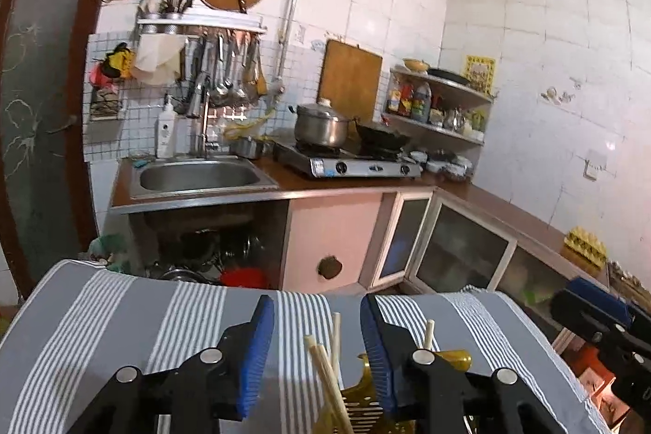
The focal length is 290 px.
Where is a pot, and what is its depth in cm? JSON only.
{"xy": [320, 128], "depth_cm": 115.5}
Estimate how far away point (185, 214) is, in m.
0.89
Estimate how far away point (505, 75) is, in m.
1.41
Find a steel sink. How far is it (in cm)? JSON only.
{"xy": [197, 179], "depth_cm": 100.1}
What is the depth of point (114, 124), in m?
0.97
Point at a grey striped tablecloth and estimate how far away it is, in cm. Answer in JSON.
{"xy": [83, 332], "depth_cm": 29.7}
